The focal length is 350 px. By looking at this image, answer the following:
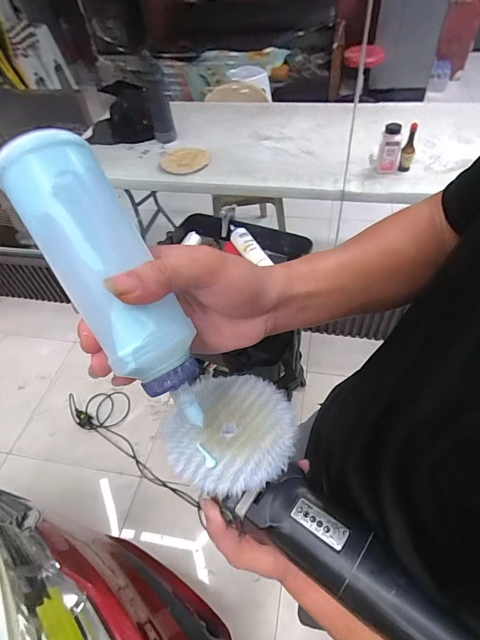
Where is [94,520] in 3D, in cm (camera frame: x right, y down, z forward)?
(-52.4, 74.1, 126.0)

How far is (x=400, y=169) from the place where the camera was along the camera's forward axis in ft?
4.382

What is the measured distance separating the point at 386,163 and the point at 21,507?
1.486 m

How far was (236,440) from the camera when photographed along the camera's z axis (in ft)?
0.892

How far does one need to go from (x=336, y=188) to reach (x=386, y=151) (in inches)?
7.90

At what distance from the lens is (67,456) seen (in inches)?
59.76

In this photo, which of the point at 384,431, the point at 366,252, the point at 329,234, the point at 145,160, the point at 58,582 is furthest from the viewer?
the point at 329,234

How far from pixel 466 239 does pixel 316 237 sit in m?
2.238

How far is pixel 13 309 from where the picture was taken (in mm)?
2226

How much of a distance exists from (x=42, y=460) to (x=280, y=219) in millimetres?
1693

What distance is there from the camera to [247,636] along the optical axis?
3.437 feet

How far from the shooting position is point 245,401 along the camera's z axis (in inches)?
11.61

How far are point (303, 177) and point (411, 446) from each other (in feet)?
4.291

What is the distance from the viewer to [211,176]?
1446mm

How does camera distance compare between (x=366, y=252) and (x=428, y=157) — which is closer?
(x=366, y=252)

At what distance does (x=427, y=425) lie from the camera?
0.223 m

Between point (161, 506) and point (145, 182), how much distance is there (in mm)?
1281

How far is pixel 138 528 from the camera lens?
125.4 cm

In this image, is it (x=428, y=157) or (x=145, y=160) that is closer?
(x=428, y=157)

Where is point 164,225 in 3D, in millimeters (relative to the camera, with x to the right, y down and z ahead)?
(-444, -562, 2275)

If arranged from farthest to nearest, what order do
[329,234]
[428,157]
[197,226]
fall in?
1. [329,234]
2. [428,157]
3. [197,226]

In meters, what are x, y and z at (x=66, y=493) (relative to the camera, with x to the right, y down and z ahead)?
(-0.646, 0.665, 1.318)

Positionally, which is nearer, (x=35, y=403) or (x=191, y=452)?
(x=191, y=452)
